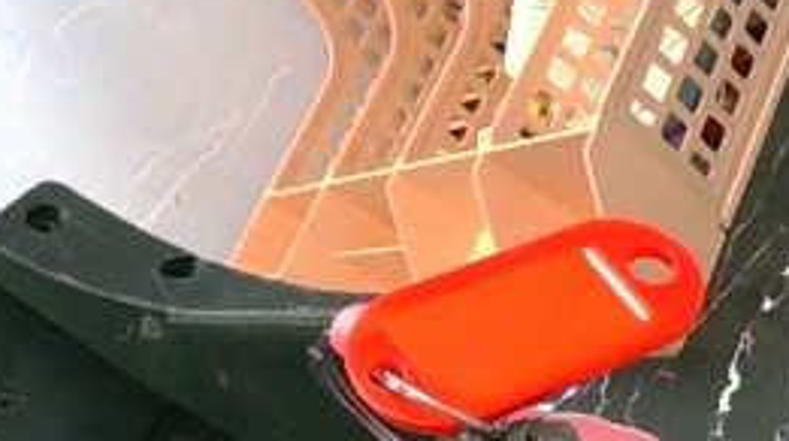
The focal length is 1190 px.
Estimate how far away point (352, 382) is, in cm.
15.9
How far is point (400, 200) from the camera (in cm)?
62.1
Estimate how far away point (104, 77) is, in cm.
72.6
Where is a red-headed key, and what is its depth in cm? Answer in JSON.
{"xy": [497, 333], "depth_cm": 15.7}
